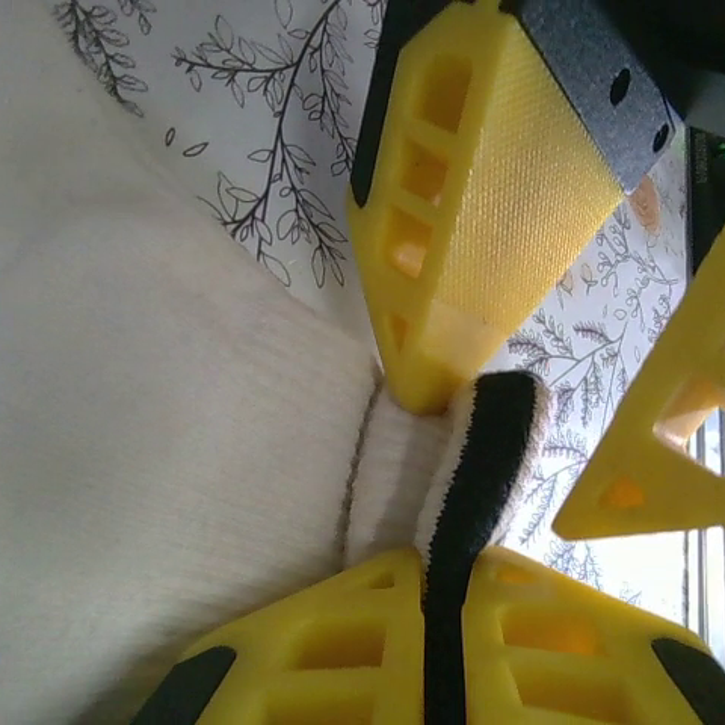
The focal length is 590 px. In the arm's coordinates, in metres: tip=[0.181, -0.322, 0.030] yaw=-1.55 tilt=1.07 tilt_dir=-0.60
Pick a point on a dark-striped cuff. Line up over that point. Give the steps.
Dark-striped cuff: at (485, 438)
Spot straight below the gripper: (364, 579)
Error right in the picture ≈ -0.002 m
Error up in the picture ≈ 0.021 m
Picture right, in the arm's axes = (cos(yaw), sin(yaw)) = (cos(-1.55), sin(-1.55)) = (0.021, -1.000)
Picture up, in the arm's axes = (-sin(yaw), cos(yaw)) = (1.000, 0.021)
Move = error right × picture right + error up × picture up = -0.002 × (0.021, -1.000) + 0.021 × (1.000, 0.021) = (0.021, 0.002) m
Target = tip + move = (0.181, -0.322) + (0.021, 0.002) = (0.202, -0.320) m
Length of the move = √(0.021² + 0.002²) = 0.021 m
Lined up to begin with (within 0.02 m)? 0.021 ≥ 0.02, so no
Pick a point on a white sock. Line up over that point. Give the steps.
White sock: at (139, 455)
Spot straight below the gripper: (364, 579)
Error right in the picture ≈ -0.043 m
Error up in the picture ≈ 0.017 m
Picture right, in the arm's axes = (cos(yaw), sin(yaw)) = (cos(-1.55), sin(-1.55)) = (0.021, -1.000)
Picture up, in the arm's axes = (-sin(yaw), cos(yaw)) = (1.000, 0.021)
Move = error right × picture right + error up × picture up = -0.043 × (0.021, -1.000) + 0.017 × (1.000, 0.021) = (0.016, 0.043) m
Target = tip + move = (0.181, -0.322) + (0.016, 0.043) = (0.197, -0.279) m
Length of the move = √(0.016² + 0.043²) = 0.046 m
Lined up to begin with (within 0.02 m)? 0.046 ≥ 0.02, so no
